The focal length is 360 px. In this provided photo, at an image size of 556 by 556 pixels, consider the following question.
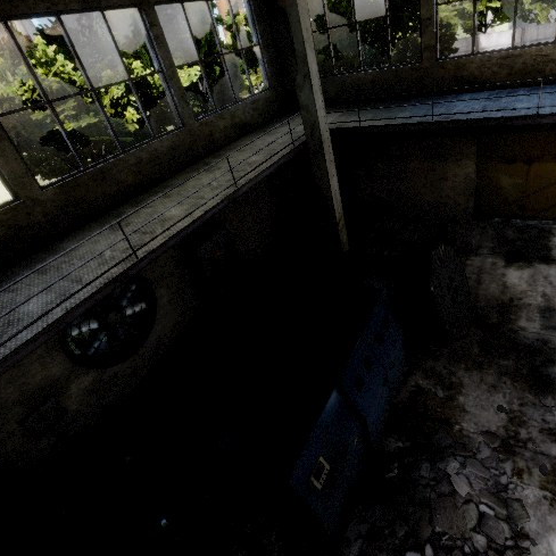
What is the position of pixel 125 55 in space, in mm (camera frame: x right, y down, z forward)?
(-5615, -8385, 13587)

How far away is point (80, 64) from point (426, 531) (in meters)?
9.82

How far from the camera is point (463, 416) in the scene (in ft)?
21.7

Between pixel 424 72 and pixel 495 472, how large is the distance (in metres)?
9.75

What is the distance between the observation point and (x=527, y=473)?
222 inches

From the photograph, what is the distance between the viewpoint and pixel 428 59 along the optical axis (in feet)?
30.6

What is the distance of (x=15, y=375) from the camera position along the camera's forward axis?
280 inches

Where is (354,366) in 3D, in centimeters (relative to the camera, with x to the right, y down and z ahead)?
(129, 144, 604)

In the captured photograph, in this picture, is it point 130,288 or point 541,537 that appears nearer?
point 541,537

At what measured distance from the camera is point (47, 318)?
16.6 ft

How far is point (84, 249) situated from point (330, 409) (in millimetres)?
4933

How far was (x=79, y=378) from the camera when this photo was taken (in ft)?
26.5

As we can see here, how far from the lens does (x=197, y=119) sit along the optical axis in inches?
374

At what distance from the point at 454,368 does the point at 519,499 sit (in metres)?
2.46

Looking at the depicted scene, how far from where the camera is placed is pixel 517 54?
819cm

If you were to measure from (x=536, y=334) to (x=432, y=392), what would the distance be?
2.74 m

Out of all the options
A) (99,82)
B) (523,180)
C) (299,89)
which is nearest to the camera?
(299,89)

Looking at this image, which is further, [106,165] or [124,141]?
[124,141]

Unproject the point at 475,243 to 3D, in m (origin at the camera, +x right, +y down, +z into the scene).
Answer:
(6.04, -1.06, 10.45)

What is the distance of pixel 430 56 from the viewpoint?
924 centimetres

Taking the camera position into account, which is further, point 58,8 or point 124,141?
point 124,141

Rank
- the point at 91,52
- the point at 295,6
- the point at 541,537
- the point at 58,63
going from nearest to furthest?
1. the point at 541,537
2. the point at 295,6
3. the point at 58,63
4. the point at 91,52

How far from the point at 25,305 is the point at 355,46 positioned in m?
14.5
